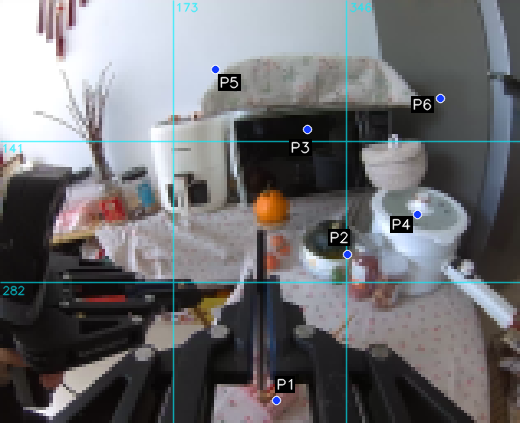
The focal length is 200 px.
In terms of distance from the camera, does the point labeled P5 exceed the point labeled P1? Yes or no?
Yes

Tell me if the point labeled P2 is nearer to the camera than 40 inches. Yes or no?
Yes

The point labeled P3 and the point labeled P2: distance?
13.3 inches

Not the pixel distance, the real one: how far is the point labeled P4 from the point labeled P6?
17.2 inches

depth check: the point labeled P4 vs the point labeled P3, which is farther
The point labeled P3

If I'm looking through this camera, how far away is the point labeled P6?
20.3 inches

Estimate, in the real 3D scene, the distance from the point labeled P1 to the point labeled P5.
38.2 inches

